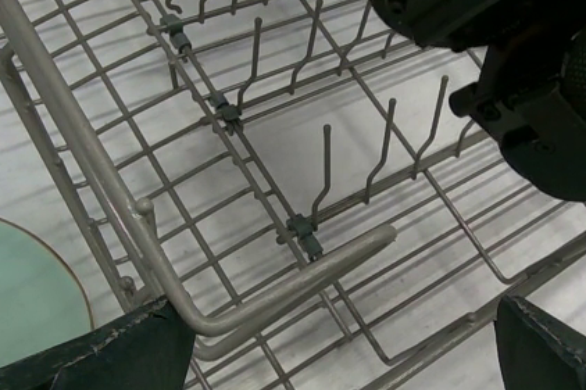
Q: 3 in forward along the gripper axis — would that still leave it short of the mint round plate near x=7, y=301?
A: Yes.
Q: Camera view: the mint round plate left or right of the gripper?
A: Left, no doubt.
